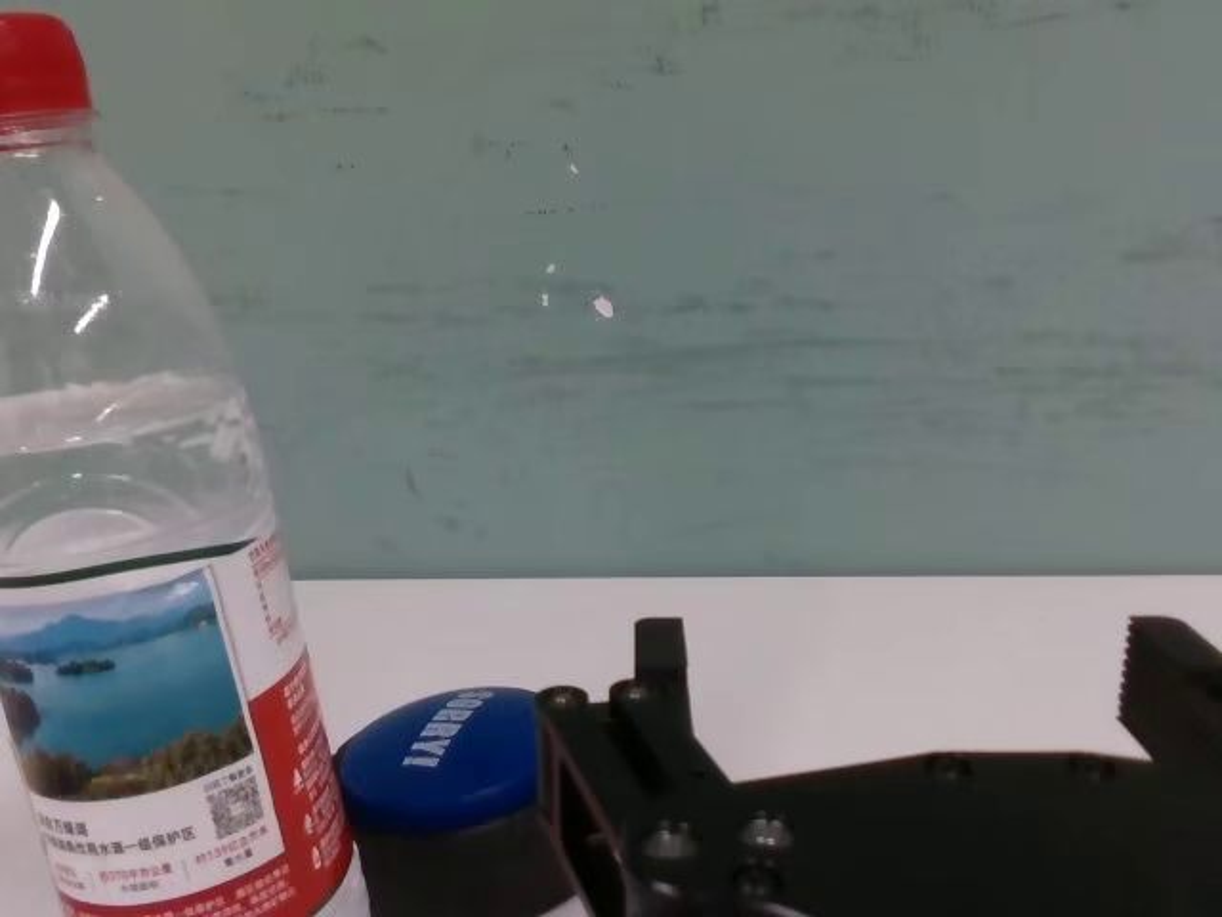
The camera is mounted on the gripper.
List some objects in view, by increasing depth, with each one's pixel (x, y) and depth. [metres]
1. clear plastic water bottle: [161, 709], 0.226 m
2. black jar with blue lid: [440, 791], 0.299 m

